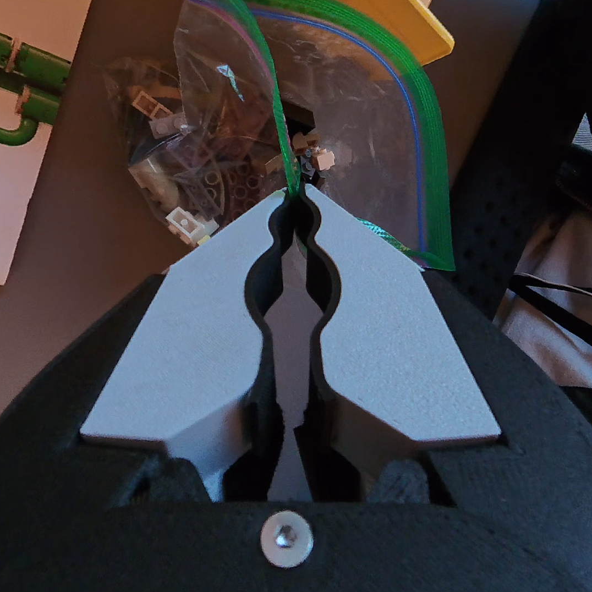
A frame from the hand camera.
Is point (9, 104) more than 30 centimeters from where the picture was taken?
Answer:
No.
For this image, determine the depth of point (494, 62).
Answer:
33.2 centimeters.
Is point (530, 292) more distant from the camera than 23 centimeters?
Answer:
Yes.
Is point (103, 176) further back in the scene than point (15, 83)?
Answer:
Yes.
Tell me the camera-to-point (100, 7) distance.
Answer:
19.0 centimeters.
